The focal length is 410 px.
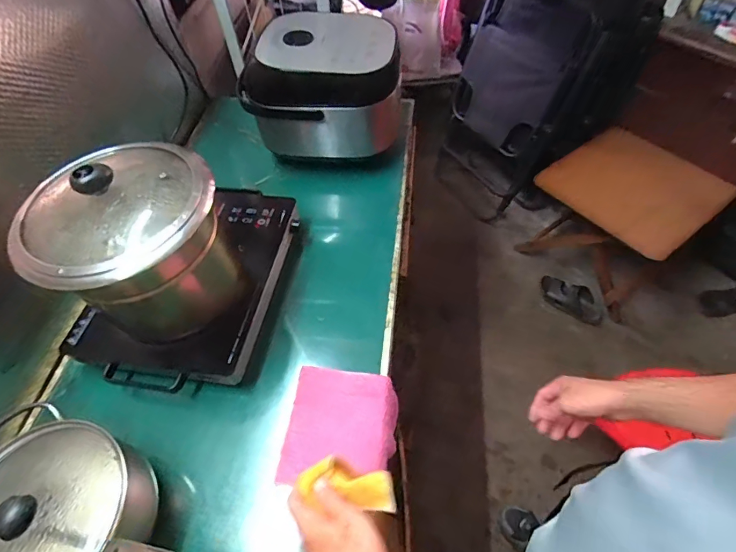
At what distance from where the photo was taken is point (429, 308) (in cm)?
166.6

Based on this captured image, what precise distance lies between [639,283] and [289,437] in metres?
1.845

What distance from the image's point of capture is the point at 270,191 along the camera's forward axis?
1125 millimetres

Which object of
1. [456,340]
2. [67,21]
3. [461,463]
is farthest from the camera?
[456,340]

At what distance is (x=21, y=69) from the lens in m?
0.683

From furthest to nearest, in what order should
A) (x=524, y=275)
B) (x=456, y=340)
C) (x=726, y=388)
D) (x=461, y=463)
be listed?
(x=524, y=275) > (x=456, y=340) > (x=461, y=463) > (x=726, y=388)

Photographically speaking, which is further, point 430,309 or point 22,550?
point 430,309

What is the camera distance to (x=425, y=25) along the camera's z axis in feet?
6.503

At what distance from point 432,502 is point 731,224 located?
155.3 cm

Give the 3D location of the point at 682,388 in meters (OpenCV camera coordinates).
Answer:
(0.370, 0.132, 0.484)

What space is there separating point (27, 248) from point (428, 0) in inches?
77.30

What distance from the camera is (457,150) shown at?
83.96 inches

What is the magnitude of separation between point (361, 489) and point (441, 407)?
1.135 metres

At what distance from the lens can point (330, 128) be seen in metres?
0.910

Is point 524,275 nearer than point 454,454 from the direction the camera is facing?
No

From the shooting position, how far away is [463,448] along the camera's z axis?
1482 mm

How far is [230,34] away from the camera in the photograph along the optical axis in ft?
3.910

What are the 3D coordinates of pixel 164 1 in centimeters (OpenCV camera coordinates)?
(-50.2, -67.4, 101.4)

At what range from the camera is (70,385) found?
2.462 feet

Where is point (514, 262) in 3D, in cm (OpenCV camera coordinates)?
(71.3, -6.5, 200.5)

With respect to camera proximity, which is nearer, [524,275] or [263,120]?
[263,120]

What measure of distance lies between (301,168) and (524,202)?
5.172ft

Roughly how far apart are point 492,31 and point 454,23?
419mm
